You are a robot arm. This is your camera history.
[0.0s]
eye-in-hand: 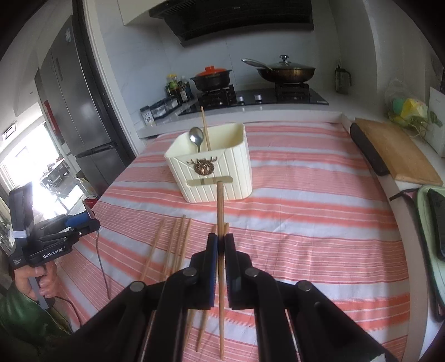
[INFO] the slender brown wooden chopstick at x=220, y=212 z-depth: 0.137 metres
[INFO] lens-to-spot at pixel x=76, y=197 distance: 2.707 metres
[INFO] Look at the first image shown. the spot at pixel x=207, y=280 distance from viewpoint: 0.071 metres
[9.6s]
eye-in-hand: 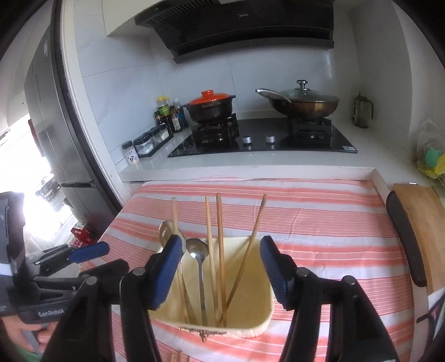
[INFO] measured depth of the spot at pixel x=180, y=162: 0.627 metres
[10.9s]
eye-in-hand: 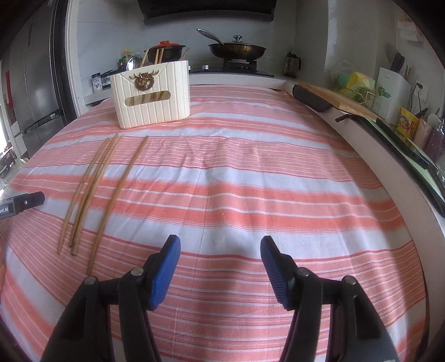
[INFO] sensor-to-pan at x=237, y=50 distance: 0.634 metres
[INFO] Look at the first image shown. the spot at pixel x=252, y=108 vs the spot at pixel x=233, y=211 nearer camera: The spot at pixel x=233, y=211
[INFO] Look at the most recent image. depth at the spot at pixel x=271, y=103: 0.429 metres
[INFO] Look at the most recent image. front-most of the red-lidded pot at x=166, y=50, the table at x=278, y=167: The table
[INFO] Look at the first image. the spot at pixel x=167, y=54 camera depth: 0.966 metres
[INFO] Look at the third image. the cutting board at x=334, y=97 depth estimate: 0.302 metres
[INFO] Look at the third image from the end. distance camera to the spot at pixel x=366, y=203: 0.265 metres
